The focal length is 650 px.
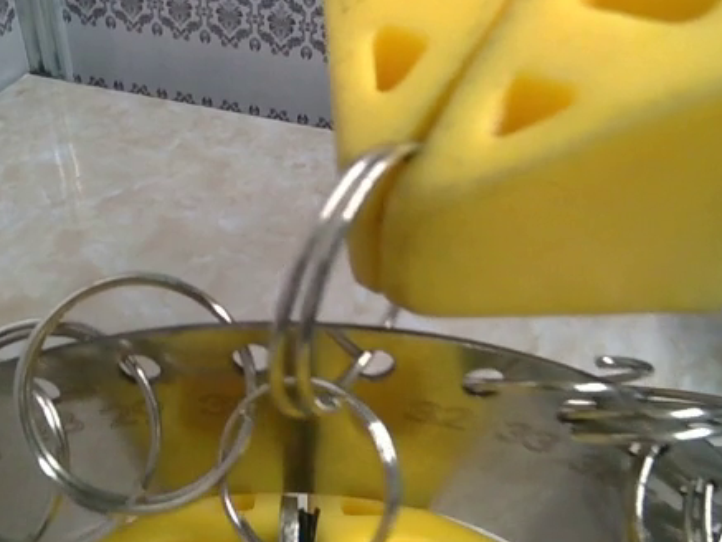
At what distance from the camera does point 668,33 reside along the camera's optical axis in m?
0.050

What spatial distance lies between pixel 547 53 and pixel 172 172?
0.551 m

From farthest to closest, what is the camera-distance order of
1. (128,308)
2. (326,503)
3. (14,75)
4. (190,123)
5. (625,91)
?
(14,75), (190,123), (128,308), (326,503), (625,91)

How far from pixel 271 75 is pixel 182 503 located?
69.8 cm

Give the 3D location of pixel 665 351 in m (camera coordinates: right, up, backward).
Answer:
(0.200, -0.053, -0.452)

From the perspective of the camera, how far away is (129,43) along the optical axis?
740mm

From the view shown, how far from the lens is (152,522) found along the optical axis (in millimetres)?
72

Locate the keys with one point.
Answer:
(336, 240)

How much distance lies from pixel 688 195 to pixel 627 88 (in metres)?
0.011

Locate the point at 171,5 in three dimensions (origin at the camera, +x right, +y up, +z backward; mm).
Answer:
(-211, 295, -701)

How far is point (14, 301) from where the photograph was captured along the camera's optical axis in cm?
42.1

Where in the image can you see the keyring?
(668, 415)

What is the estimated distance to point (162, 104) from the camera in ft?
2.194

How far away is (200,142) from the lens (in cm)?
61.5

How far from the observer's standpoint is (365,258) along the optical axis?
0.057m

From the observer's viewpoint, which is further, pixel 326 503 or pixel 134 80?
pixel 134 80

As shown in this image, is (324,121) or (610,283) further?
(324,121)

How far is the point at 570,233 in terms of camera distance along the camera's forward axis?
0.055 meters

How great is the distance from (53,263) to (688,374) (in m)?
0.440
